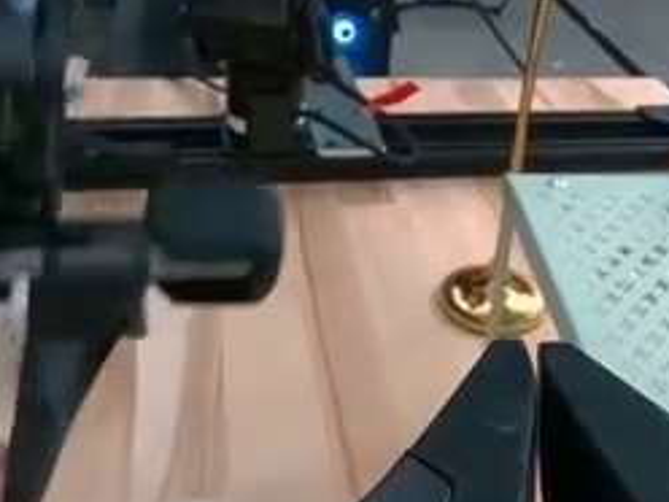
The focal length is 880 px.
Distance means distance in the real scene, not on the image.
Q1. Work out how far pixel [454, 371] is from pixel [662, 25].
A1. Roughly 344 cm in a straight line.

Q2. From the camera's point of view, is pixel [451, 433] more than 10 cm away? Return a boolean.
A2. false

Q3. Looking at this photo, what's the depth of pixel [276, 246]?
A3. The camera is 26 cm from pixel [276, 246].

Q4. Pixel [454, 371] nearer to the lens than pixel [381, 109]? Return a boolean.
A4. true

